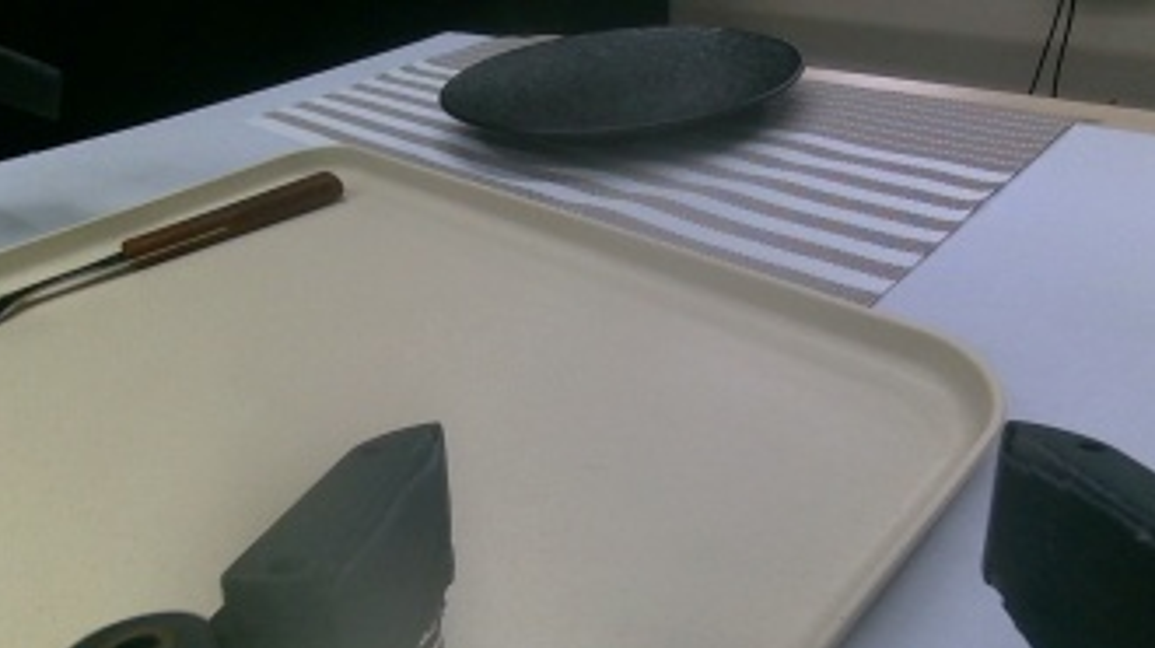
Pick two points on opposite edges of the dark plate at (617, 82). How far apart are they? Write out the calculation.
Actual size: about 20.1 cm
Opposite edges: (442, 105), (800, 60)
Size in the image = sqrt((800 - 442)^2 + (105 - 60)^2) = 361 px
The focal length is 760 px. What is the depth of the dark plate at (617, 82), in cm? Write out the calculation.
Distance from the camera = focal length * actual size / size in the image = 760 * 20.1 / 361 = 42.3 cm
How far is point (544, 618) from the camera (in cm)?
16.8
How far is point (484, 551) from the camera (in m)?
0.185
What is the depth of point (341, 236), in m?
0.335
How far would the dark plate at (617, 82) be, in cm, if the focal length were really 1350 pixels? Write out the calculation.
Distance from the camera = focal length * actual size / size in the image = 1350 * 20.1 / 361 = 75.2 cm
